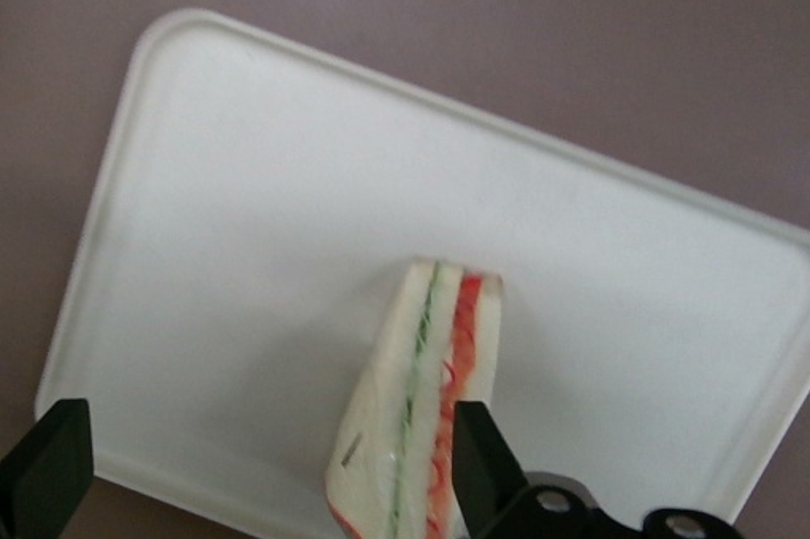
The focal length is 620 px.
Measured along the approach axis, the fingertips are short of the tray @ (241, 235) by 17 cm.
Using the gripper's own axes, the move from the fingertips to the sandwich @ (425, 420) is 6 cm right, 6 cm down and 11 cm forward.
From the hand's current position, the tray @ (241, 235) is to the left.
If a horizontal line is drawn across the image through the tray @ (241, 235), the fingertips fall below it.
